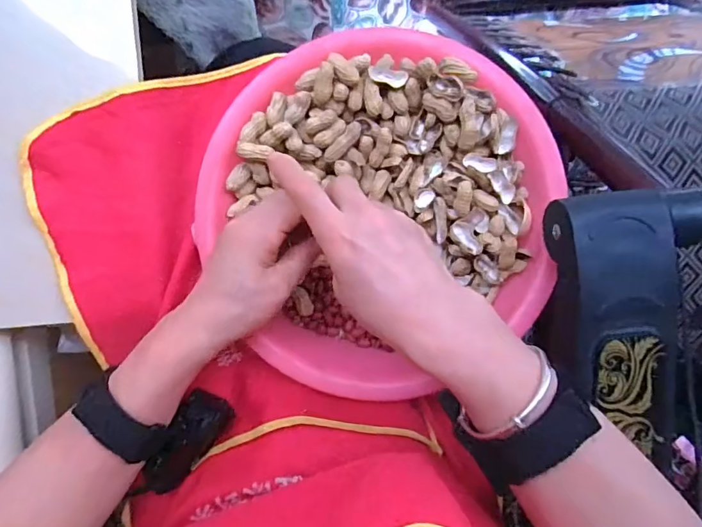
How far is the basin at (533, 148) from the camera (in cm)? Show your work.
Endpoints: (194, 195), (567, 195)
Physical size ≈ 28.1 cm
Size in the image = 567 - 194 = 373 px
Focal length ≈ 450 px
Depth = focal length · physical size / size in the image = 450 · 28.1 / 373 = 33.9 cm
